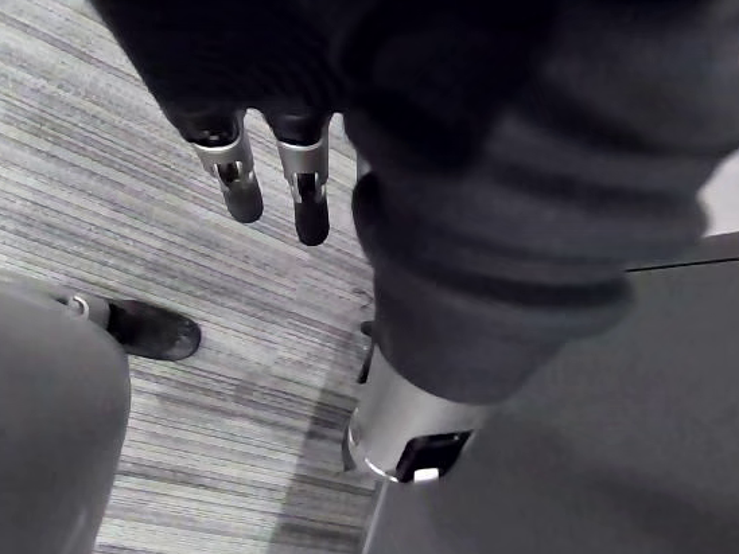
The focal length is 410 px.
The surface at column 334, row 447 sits 0.65 metres from the camera.
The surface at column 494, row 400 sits 0.10 metres from the camera.
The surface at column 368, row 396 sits 0.12 metres from the camera.
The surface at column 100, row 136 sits 0.53 metres from the camera.
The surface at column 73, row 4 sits 0.53 metres from the camera.
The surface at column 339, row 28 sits 0.06 metres from the camera.
